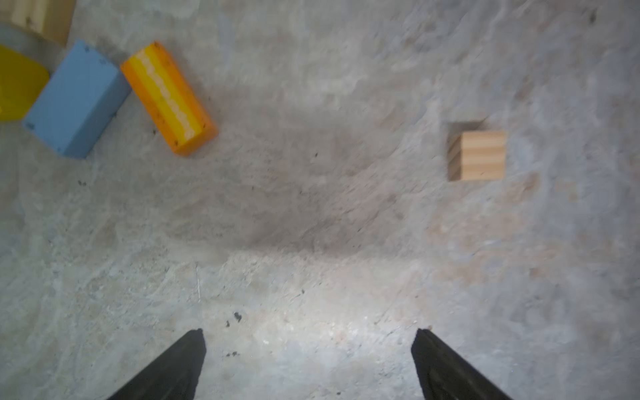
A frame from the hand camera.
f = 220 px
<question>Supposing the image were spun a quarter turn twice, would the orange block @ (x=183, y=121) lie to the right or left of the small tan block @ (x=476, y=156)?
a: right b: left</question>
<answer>a: right</answer>
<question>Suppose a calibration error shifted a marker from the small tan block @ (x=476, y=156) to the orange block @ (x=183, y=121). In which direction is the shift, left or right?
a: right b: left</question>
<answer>b: left</answer>
